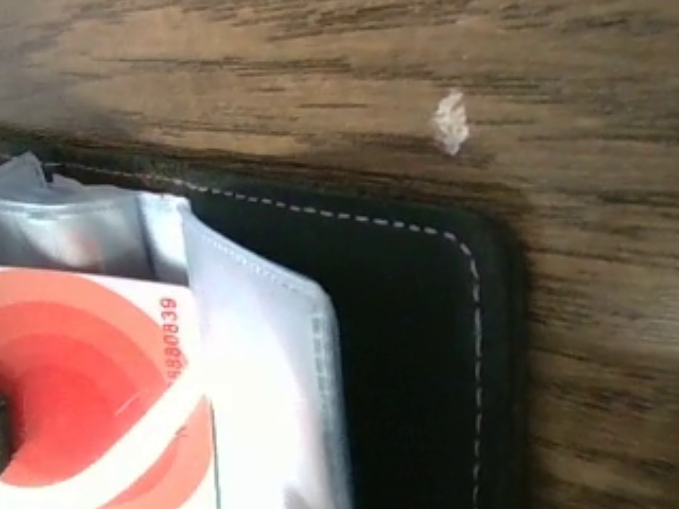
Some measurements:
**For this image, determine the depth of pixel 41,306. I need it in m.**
0.137 meters

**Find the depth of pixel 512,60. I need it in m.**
0.078 meters

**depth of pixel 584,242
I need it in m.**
0.078 meters

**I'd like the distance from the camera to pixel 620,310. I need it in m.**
0.077 meters

